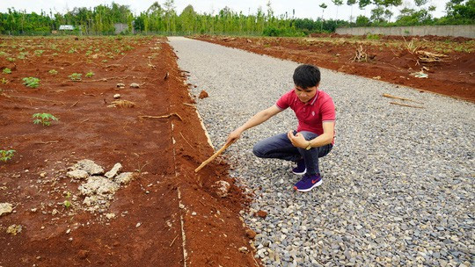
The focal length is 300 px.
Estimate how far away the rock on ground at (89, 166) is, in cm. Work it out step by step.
Endpoints: (75, 163), (103, 173)
Real span ~ 35.0 cm
Apparent span = sqrt((103 - 75)**2 + (173 - 163)**2) = 30 px
Depth = focal length * real span / apparent span = 300 * 35.0 / 30 = 350.0 cm
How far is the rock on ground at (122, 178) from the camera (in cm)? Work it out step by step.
Endpoints: (114, 182), (133, 172)
Real span ~ 23.8 cm
Apparent span = sqrt((133 - 114)**2 + (182 - 172)**2) = 21 px
Depth = focal length * real span / apparent span = 300 * 23.8 / 21 = 340.0 cm
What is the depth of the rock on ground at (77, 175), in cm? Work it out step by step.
Endpoints: (66, 174), (88, 174)
Real span ~ 24.3 cm
Apparent span = 88 - 66 = 22 px
Depth = focal length * real span / apparent span = 300 * 24.3 / 22 = 331.4 cm
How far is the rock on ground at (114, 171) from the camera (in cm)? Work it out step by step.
Endpoints: (106, 177), (121, 164)
Real span ~ 23.2 cm
Apparent span = sqrt((121 - 106)**2 + (177 - 164)**2) = 20 px
Depth = focal length * real span / apparent span = 300 * 23.2 / 20 = 348.0 cm
